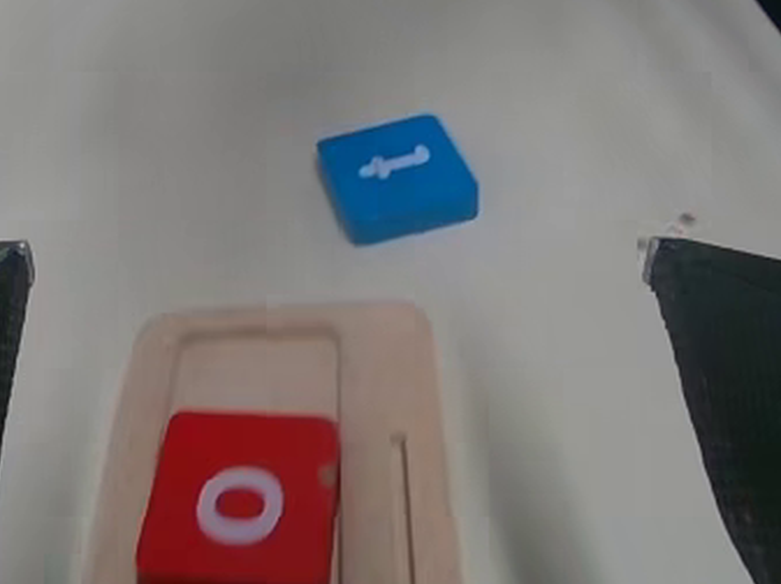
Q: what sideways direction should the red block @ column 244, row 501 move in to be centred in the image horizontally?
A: Right
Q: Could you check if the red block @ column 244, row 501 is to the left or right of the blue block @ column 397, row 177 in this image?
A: Left
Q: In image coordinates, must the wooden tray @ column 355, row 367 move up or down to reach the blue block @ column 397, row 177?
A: Up
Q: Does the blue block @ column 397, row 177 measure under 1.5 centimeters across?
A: No
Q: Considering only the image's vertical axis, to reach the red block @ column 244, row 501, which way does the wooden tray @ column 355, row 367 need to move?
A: Down
